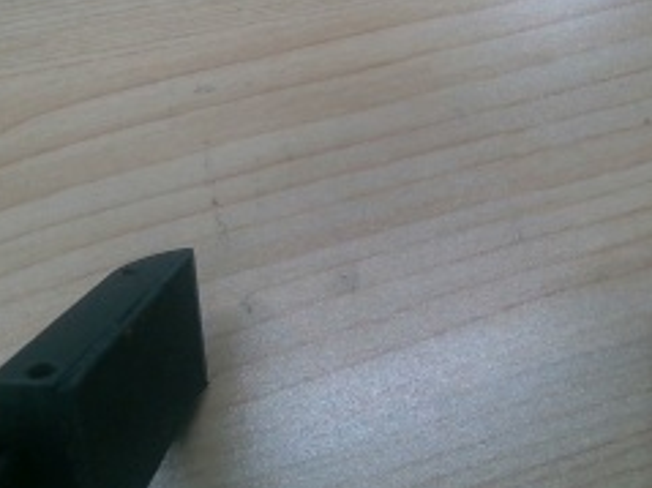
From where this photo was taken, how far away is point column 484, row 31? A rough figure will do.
About 141 millimeters.

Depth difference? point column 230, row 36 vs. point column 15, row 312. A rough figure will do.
The gap is 27 millimeters.

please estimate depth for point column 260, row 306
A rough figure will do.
Looks like 114 millimeters.

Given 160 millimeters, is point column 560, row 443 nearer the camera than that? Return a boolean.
True

